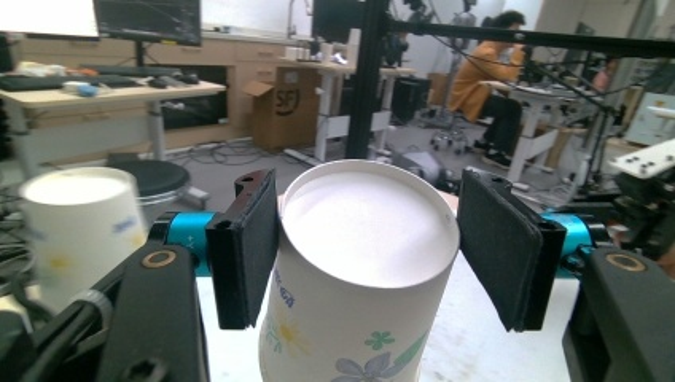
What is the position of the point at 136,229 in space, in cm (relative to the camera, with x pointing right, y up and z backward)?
(-12.6, -2.5, -21.6)

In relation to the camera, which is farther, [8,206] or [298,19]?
[298,19]

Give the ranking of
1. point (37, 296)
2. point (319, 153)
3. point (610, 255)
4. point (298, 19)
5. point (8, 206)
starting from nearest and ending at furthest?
point (610, 255)
point (37, 296)
point (8, 206)
point (319, 153)
point (298, 19)

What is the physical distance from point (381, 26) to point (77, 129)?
1451 mm

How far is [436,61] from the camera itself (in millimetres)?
4858

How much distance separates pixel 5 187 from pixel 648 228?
8.074 ft

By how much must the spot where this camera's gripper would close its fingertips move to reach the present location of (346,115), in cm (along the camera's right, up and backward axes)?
(5.4, 56.4, -244.4)

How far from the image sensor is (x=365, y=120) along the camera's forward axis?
61.13 inches

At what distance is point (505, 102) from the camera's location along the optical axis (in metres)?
2.980

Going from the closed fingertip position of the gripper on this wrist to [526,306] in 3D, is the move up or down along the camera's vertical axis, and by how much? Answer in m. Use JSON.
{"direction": "down", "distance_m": 0.017}

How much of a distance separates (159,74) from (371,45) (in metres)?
1.030

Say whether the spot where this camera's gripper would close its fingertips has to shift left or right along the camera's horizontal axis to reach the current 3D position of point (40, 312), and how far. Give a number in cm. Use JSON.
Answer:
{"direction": "left", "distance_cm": 17.4}

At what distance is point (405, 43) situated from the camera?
3822mm

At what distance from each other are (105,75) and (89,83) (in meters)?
0.173

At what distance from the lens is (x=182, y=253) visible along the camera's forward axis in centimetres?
7.0

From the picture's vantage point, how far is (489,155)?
3205mm

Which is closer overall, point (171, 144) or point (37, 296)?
point (37, 296)

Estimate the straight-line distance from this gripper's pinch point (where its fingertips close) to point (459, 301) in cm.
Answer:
37.4

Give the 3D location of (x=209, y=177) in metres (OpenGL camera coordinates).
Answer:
(-0.817, 0.084, -2.198)

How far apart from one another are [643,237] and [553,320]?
13.7 centimetres

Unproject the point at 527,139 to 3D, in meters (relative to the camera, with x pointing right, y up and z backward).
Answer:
(1.370, 0.371, -2.479)

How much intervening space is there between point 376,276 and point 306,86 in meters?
2.820

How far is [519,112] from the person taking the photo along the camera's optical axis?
2927 mm

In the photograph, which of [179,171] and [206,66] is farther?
[206,66]

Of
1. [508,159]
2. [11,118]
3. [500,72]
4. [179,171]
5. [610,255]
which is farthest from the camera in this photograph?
[508,159]

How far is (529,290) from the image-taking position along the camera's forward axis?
0.071 meters

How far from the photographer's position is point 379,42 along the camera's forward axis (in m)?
1.407
